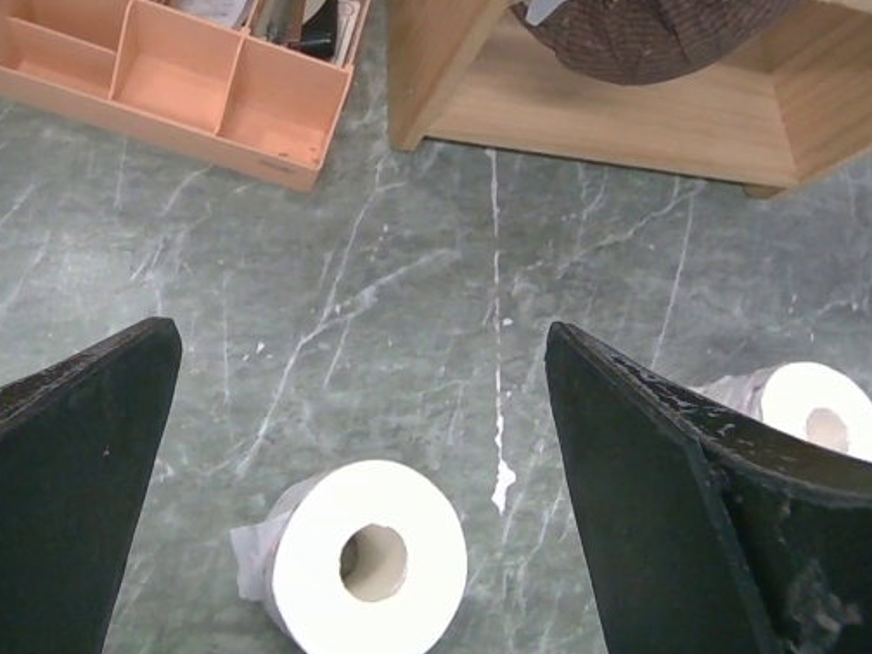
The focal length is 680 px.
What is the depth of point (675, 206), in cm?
66.6
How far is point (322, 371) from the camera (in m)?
0.510
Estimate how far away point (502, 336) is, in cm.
56.2
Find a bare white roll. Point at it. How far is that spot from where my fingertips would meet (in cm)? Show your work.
Where the fingertips would meet: pixel (393, 341), depth ≈ 14.9 cm
Bare white roll: pixel (338, 549), depth ≈ 36.1 cm
Ahead = object depth - fingertip depth = 36.1 - 14.9 = 21.2 cm
Right of the fingertips ≈ -2.8 cm
Down from the fingertips ≈ 13.8 cm
Straight-line distance = √(ahead² + right² + down²) = √(21.2² + (-2.8)² + 13.8²) = 25.5 cm
